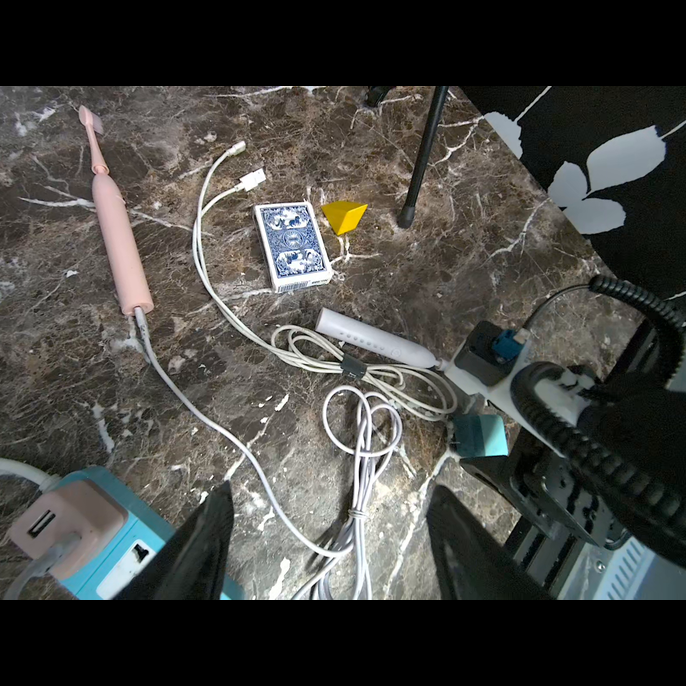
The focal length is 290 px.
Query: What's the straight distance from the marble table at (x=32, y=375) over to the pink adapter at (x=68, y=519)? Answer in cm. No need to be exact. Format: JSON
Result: {"result_cm": 14}
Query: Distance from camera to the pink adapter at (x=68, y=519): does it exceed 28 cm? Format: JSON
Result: {"result": false}
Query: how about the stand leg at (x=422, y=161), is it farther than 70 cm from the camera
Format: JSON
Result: {"result": false}
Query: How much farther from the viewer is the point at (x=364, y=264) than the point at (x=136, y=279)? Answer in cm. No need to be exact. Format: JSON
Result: {"result_cm": 10}
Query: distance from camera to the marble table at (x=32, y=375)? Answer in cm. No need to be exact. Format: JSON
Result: {"result_cm": 22}
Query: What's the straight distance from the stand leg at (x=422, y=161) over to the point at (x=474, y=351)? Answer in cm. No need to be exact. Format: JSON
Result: {"result_cm": 23}
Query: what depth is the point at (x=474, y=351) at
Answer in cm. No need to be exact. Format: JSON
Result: {"result_cm": 21}
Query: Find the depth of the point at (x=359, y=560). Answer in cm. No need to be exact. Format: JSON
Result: {"result_cm": 24}
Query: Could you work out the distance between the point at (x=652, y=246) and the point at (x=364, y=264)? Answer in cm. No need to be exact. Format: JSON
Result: {"result_cm": 52}
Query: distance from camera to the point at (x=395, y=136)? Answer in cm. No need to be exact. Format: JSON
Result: {"result_cm": 43}
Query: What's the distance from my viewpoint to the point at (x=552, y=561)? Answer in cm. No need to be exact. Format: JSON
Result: {"result_cm": 33}
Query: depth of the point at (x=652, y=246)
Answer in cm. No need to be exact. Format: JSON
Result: {"result_cm": 51}
